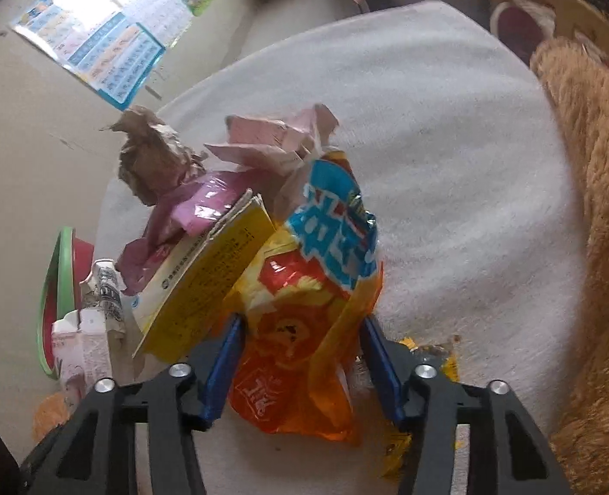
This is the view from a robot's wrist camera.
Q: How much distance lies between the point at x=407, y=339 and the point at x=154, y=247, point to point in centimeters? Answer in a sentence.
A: A straight line from the point at x=407, y=339 to the point at x=154, y=247 would be 19.0 cm long.
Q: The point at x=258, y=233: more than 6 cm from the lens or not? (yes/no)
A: Yes.
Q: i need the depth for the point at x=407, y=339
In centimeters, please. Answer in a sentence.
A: From where the picture was taken, the point at x=407, y=339 is about 12.0 cm away.
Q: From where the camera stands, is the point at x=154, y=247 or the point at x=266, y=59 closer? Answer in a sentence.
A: Of the point at x=154, y=247 and the point at x=266, y=59, the one in front from the camera's view is the point at x=154, y=247.
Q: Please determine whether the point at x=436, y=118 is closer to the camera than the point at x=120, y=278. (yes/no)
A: Yes.
